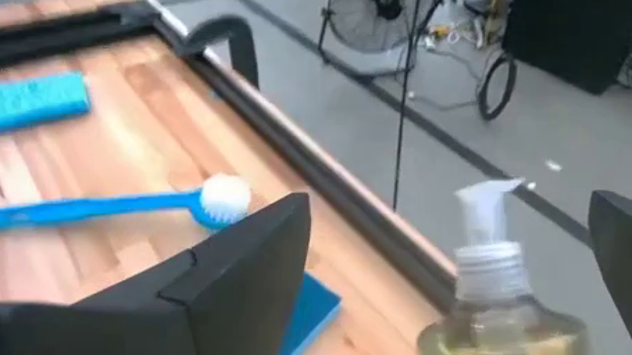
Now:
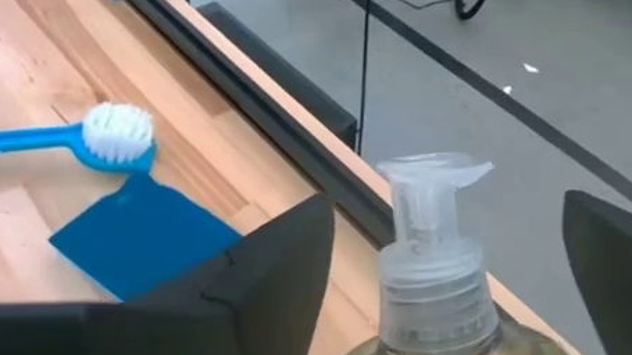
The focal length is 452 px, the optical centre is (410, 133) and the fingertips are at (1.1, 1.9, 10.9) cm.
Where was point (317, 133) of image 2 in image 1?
[376, 204]
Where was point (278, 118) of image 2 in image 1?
[344, 191]
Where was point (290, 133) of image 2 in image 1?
[355, 203]
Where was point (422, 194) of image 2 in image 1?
[481, 206]
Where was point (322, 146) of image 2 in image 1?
[381, 215]
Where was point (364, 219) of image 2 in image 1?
[419, 277]
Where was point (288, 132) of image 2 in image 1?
[353, 202]
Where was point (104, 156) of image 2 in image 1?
[214, 216]
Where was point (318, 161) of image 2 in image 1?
[378, 227]
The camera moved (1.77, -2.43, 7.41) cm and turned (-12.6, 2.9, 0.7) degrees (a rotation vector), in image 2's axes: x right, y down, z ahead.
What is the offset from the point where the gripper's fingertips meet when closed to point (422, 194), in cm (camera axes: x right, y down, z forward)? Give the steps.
In image 1: (481, 206)
Lens distortion: small
Without the rotation = (481, 206) rotated by (12.6, -2.9, -0.7) degrees = (457, 105)
Shift in y = 105 − 194 = -89 px
Pixels from centre = 105 − 133 = -28 px
Depth = (focal length × move down − pixels from centre × move ahead) ÷ shift = (452 × (-2.43) − (-28) × 7.41) ÷ (-89) = (-1098.36 − (-207.48)) ÷ (-89) = -890.88 ÷ (-89) = 10.0 cm
Right of the camera = (x − centre x) × depth ÷ focal length = (422 − 410) × 10.0 ÷ 452 = 0.3 cm
Down from the camera = (y − centre y) × depth ÷ focal length = (194 − 133) × 10.0 ÷ 452 = 1.3 cm
Offset = (right, down, depth) − fingertips = (0.3, 1.3, 10.0) − (1.1, 1.9, 10.9) = (-0.8, -0.6, -0.9) cm
If I closed now, would that point be between the fingertips? yes
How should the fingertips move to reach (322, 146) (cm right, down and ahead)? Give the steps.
In image 1: (381, 215)
Lens distortion: small
Without the rotation = (381, 215) rotated by (12.6, -2.9, -0.7) degrees = (359, 115)
Shift in x = 359 − 322 = 37 px
Pixels from centre = 359 − 410 = -51 px
Depth = (focal length × move right − pixels from centre × move ahead) ÷ shift = (452 × 1.77 − (-51) × 7.41) ÷ 37 = (800.04 − (-377.91)) ÷ 37 = 1177.95 ÷ 37 = 31.8 cm
Right of the camera = (x − centre x) × depth ÷ focal length = (322 − 410) × 31.8 ÷ 452 = -6.2 cm
Down from the camera = (y − centre y) × depth ÷ focal length = (146 − 133) × 31.8 ÷ 452 = 0.9 cm
Offset = (right, down, depth) − fingertips = (-6.2, 0.9, 31.8) − (1.1, 1.9, 10.9) = (-7.3, -1.0, 20.9) cm
If I closed now, would that point be between the fingertips? no
